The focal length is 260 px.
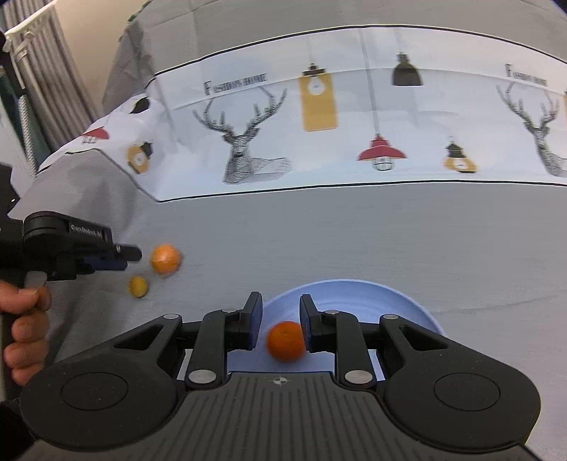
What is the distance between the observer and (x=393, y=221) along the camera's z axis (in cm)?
31.4

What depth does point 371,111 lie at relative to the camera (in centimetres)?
40.8

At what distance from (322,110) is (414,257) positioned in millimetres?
304

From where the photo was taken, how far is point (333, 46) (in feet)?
1.259

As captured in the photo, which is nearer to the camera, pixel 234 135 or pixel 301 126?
pixel 301 126

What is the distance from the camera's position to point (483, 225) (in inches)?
10.63

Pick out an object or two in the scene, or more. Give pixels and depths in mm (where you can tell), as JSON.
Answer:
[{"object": "white deer-and-lamp printed band", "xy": [354, 124]}, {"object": "orange", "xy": [285, 340], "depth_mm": 215}, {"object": "blue plate", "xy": [408, 305], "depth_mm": 213}, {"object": "grey tablecloth", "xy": [354, 234], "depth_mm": 315}]

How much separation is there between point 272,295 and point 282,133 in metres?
0.306

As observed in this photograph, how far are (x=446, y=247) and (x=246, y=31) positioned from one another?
0.501 meters

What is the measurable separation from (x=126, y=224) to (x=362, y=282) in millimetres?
398

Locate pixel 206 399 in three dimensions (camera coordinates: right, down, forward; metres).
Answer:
(-0.016, 0.035, 0.048)

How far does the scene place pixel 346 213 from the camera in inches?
13.46

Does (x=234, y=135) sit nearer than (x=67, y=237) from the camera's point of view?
No

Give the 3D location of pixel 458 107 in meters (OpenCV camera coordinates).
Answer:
(0.320, -0.232, 0.356)

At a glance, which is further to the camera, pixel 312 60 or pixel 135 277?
pixel 312 60

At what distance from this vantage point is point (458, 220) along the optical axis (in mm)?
286

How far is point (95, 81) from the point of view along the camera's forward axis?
0.661 m

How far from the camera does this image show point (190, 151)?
20.76 inches
